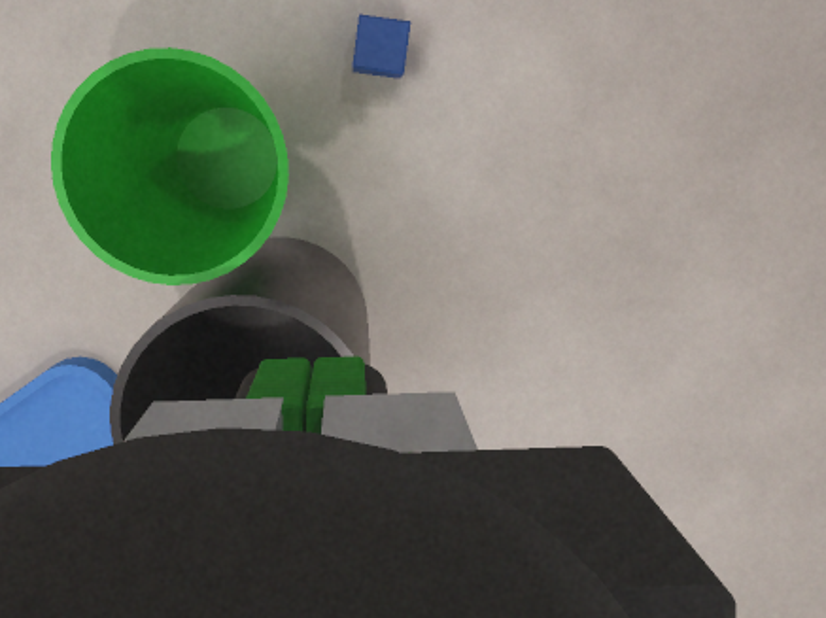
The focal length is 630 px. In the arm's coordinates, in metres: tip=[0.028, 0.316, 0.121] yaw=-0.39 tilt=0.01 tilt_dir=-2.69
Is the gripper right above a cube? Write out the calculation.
Cube: pixel (380, 46)
Going straight down, the gripper lands at: (324, 336)
Error right in the image ≈ 0.021 m
Error up in the image ≈ 0.091 m
Image right, in the arm's axes = (cos(yaw), sin(yaw)) = (cos(-0.39), sin(-0.39)) = (0.925, -0.380)
Image up, in the arm's axes = (-sin(yaw), cos(yaw)) = (0.380, 0.925)
Move = error right * image right + error up * image up = 0.021 * (0.925, -0.380) + 0.091 * (0.380, 0.925) = (0.054, 0.076) m
Target = tip + move = (0.028, 0.316) + (0.054, 0.076) = (0.082, 0.392) m
Distance to move = sqrt(0.054^2 + 0.076^2) = 0.093 m
Lined up (within 0.02 m)? 0.093 >= 0.02, so no
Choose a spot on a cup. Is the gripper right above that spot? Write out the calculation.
Cup: pixel (169, 167)
Going straight down, the gripper lands at: (324, 336)
Error right in the image ≈ -0.067 m
Error up in the image ≈ 0.045 m
Image right, in the arm's axes = (cos(yaw), sin(yaw)) = (cos(-0.39), sin(-0.39)) = (0.925, -0.380)
Image up, in the arm's axes = (-sin(yaw), cos(yaw)) = (0.380, 0.925)
Move = error right * image right + error up * image up = -0.067 * (0.925, -0.380) + 0.045 * (0.380, 0.925) = (-0.045, 0.067) m
Target = tip + move = (0.028, 0.316) + (-0.045, 0.067) = (-0.017, 0.383) m
Distance to move = sqrt((-0.045)^2 + 0.067^2) = 0.081 m
Lined up (within 0.02 m)? 0.081 >= 0.02, so no
